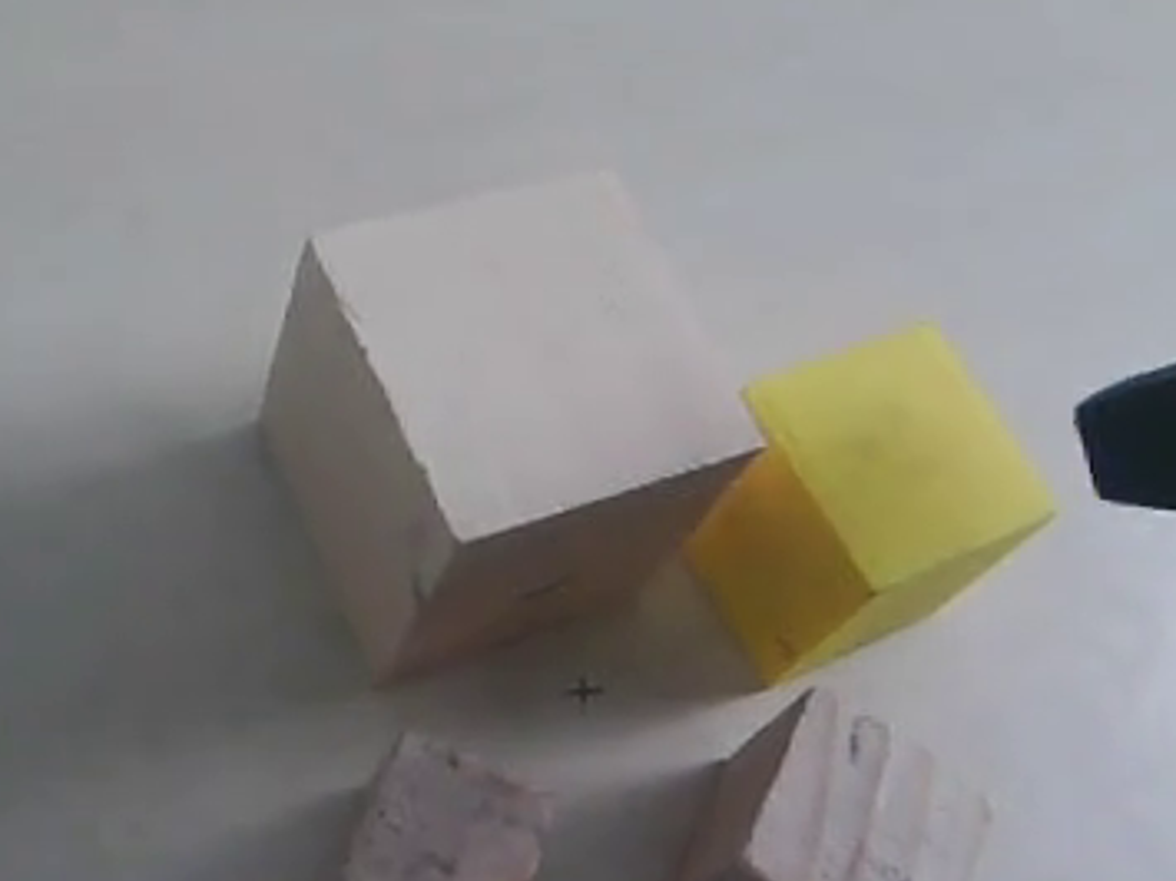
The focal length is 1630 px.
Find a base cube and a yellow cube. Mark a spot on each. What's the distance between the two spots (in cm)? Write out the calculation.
Base cube: pixel (823, 876), depth ≈ 35.5 cm
Yellow cube: pixel (889, 488), depth ≈ 38.9 cm
Offset in the image plane ≈ 9.1 cm
Depth offset = 38.9 - 35.5 = 3.4 cm
Distance = √(offset in the image plane² + depth offset²) = √(9.1² + 3.4²) = 9.7 cm
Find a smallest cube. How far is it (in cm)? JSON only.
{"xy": [442, 869], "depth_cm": 34.5}
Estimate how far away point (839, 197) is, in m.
0.51
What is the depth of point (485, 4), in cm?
50.6
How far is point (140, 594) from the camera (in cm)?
39.9
